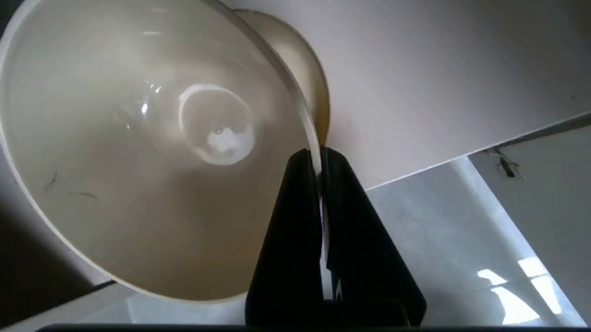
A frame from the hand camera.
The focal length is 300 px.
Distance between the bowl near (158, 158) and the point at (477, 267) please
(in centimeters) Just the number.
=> 63.4
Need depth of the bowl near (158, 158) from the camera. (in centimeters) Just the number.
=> 19.5
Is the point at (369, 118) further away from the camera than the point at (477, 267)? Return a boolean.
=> False
